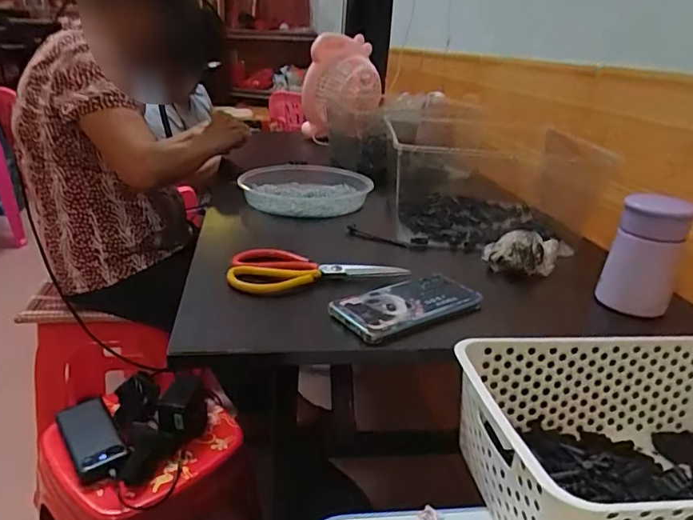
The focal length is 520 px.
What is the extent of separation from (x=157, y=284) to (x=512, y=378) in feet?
2.352

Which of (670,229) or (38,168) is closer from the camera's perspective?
(670,229)

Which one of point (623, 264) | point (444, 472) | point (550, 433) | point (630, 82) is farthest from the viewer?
point (630, 82)

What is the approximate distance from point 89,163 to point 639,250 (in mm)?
927

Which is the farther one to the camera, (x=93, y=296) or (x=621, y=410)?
(x=93, y=296)

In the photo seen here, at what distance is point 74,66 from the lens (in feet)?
3.219

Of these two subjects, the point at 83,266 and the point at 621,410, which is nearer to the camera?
the point at 621,410

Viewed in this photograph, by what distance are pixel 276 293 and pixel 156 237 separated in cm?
56.2

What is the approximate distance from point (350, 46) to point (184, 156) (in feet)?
2.664

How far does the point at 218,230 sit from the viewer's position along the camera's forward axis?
81.9 cm

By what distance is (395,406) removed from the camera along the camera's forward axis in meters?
0.714

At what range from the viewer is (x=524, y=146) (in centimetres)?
111.8

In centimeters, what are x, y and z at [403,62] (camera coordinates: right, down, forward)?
(19.9, -70.3, 184.8)

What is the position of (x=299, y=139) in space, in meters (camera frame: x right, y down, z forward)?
(-0.138, -0.348, 1.482)

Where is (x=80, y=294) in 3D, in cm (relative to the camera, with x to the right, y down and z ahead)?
(-53.7, 6.9, 100.4)

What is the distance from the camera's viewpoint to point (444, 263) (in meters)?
0.762

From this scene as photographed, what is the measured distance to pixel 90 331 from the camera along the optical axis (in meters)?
1.044

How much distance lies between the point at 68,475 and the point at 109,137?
23.20 inches

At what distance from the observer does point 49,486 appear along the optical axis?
753mm

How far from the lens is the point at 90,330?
1045mm

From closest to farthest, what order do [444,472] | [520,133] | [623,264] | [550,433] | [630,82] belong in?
[550,433]
[623,264]
[444,472]
[630,82]
[520,133]

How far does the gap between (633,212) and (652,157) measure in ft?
0.681

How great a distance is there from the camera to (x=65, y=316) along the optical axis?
3.407 feet
